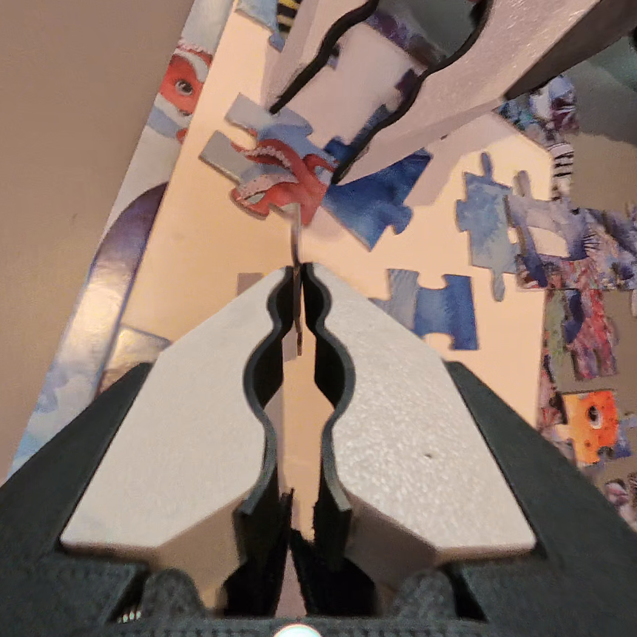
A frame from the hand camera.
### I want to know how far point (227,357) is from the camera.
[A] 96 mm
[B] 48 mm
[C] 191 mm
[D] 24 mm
A

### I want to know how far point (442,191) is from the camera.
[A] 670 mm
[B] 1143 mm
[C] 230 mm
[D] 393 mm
C

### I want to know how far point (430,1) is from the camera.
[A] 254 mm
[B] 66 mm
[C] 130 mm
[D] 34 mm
A

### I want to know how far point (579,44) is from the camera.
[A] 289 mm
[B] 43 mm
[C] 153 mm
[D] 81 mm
C

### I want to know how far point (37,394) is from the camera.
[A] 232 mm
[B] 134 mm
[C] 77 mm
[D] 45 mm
B

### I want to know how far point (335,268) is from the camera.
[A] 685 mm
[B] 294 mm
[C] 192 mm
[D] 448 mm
C

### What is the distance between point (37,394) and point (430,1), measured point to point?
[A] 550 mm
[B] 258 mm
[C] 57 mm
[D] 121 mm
B

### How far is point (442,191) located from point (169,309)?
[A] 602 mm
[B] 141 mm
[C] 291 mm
B

